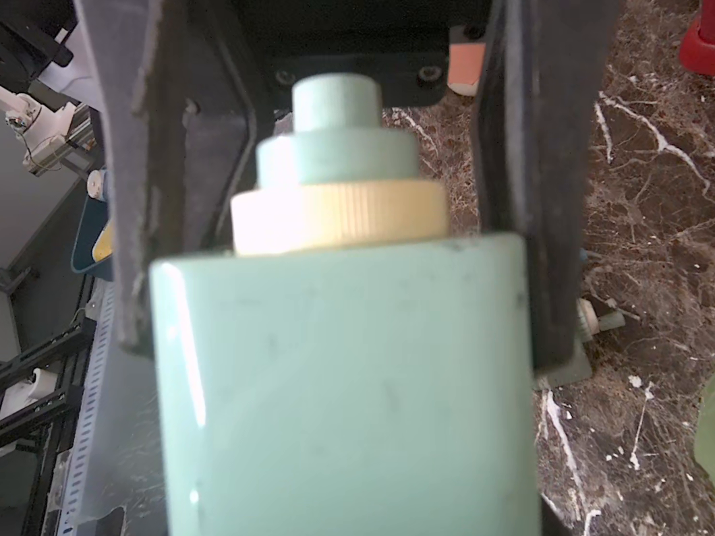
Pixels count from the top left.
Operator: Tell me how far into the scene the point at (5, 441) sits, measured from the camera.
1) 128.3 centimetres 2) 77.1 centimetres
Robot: 2
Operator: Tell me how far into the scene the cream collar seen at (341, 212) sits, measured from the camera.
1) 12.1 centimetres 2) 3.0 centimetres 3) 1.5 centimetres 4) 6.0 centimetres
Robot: 4
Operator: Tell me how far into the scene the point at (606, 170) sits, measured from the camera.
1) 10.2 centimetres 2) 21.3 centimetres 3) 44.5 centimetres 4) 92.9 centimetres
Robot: 3
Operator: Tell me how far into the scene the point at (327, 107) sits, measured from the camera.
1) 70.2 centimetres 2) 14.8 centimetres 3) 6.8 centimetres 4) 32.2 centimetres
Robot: 3
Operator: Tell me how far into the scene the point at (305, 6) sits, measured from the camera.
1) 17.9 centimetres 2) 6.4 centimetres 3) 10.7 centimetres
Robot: 3
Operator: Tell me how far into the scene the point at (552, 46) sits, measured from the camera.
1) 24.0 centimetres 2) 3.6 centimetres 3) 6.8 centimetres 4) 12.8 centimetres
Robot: 3
